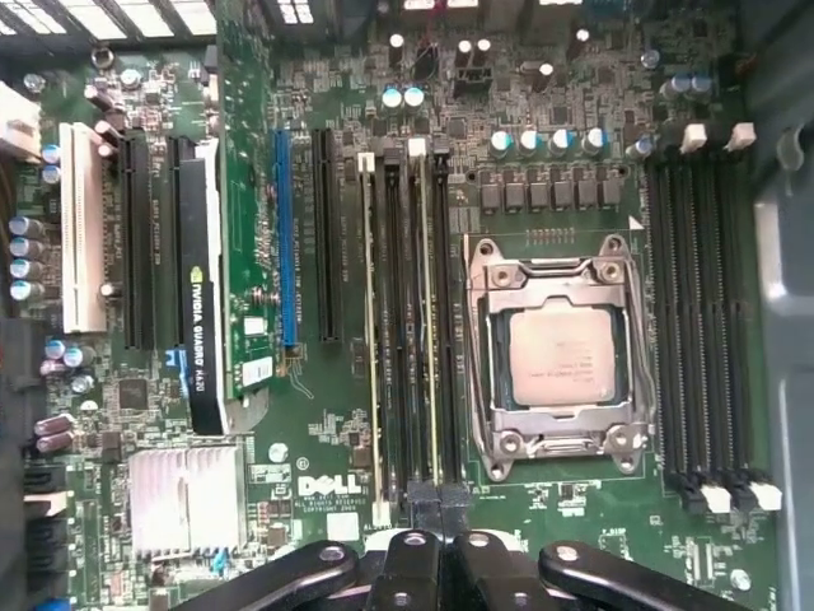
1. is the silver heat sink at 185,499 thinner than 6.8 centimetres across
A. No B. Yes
B. Yes
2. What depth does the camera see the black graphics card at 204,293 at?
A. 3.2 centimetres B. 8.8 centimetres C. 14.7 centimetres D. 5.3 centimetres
C. 14.7 centimetres
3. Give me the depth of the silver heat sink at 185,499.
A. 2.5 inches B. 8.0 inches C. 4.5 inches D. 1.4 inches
B. 8.0 inches
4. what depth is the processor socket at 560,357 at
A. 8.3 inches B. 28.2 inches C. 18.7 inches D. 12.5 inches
A. 8.3 inches
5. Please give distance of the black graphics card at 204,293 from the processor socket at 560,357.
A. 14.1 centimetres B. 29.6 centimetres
A. 14.1 centimetres
